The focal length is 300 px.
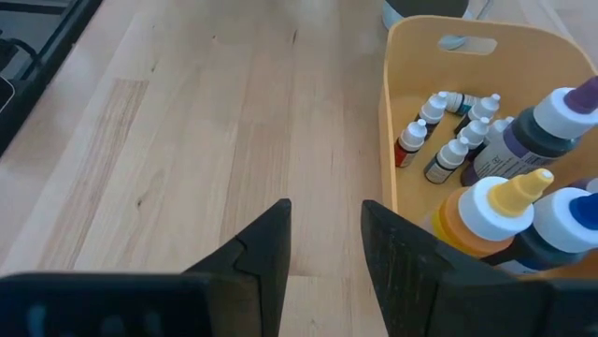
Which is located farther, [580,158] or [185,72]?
[185,72]

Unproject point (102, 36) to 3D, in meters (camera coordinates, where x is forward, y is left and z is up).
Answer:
(0.322, 0.214, 0.143)

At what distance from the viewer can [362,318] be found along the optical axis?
192 millimetres

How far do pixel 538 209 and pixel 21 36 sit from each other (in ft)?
1.498

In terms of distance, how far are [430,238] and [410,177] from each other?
0.584ft

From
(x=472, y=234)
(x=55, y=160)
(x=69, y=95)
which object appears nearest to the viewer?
(x=472, y=234)

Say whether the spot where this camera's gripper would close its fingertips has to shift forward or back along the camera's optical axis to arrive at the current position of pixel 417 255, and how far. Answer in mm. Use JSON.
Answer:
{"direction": "back", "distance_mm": 40}

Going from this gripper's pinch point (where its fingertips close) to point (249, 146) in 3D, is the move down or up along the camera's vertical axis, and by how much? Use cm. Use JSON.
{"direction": "up", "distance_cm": 3.8}

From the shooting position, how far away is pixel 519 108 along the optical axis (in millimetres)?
263

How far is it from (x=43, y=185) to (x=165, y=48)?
0.572ft

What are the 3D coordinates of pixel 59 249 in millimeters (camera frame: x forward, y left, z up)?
(204, 165, -54)

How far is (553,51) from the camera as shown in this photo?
0.750 ft

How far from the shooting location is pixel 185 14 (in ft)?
1.142

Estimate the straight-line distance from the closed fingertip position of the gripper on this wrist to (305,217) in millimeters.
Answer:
118

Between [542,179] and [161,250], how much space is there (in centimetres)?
21.6

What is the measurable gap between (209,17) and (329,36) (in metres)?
0.140

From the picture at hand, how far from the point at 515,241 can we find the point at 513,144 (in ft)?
0.236

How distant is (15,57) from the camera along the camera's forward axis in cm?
27.6

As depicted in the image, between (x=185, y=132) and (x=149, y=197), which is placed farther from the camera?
(x=185, y=132)

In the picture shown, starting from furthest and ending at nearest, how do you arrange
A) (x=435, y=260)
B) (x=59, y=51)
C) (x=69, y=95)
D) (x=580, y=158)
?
(x=59, y=51), (x=69, y=95), (x=580, y=158), (x=435, y=260)

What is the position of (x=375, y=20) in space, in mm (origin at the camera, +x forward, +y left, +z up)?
(363, -89, 180)

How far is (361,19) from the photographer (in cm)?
36.3

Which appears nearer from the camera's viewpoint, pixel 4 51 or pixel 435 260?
pixel 435 260

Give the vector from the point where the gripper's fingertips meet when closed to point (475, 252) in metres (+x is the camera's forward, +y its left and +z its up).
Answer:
(0.030, -0.070, -0.020)

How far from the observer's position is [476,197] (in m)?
0.134

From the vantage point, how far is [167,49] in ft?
1.036

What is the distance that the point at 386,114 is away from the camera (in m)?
0.215
